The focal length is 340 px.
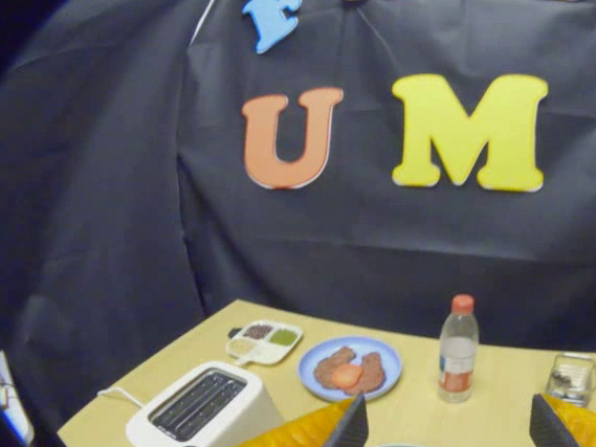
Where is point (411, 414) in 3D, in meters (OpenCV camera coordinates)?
(0.156, 0.366, 0.459)

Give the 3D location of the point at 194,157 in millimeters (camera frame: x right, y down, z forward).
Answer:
(-372, -248, 1081)

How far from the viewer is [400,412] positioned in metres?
0.466

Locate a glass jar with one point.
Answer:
[572, 379]

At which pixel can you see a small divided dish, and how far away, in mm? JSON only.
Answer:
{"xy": [264, 341], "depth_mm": 734}

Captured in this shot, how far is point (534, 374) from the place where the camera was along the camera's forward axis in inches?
18.10

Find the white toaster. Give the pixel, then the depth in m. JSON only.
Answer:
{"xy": [202, 405], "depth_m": 0.360}

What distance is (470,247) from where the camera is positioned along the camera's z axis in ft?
2.316

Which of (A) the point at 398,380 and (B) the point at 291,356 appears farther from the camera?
(B) the point at 291,356

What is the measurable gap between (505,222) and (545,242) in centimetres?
10.9

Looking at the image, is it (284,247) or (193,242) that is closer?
(284,247)

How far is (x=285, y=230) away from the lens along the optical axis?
0.967 meters

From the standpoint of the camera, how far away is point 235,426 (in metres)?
0.329

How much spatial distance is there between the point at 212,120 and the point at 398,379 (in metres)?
0.990

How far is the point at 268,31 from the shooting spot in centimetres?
90.6

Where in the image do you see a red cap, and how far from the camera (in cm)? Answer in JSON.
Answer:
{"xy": [463, 306], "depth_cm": 41.3}

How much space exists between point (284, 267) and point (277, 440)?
0.890m

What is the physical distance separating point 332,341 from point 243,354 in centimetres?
20.6

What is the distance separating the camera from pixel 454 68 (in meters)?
0.652

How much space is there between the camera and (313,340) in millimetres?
737

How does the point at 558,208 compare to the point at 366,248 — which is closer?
the point at 558,208
